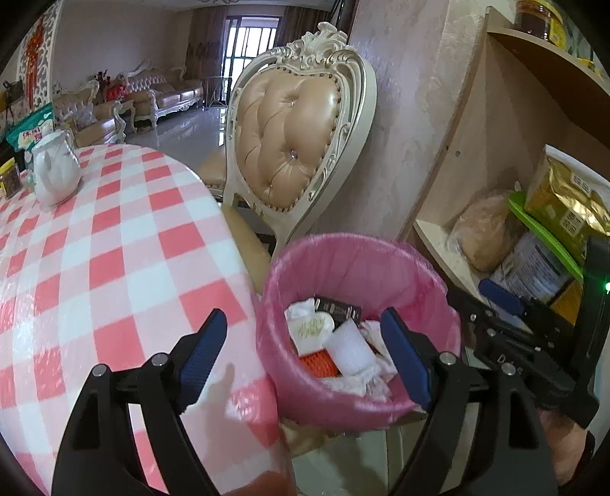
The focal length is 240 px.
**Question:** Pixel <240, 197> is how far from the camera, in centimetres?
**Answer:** I'd say 81.7 cm.

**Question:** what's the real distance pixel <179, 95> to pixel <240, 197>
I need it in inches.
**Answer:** Around 159.8 in.

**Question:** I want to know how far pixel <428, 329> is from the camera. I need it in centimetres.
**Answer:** Looks like 28.5 cm.

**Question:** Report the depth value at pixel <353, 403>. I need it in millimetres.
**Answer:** Pixel <353, 403> sits about 157 mm away.

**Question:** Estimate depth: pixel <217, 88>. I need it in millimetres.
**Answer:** Pixel <217, 88> sits about 4082 mm away.

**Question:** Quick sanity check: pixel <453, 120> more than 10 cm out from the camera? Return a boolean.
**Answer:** true

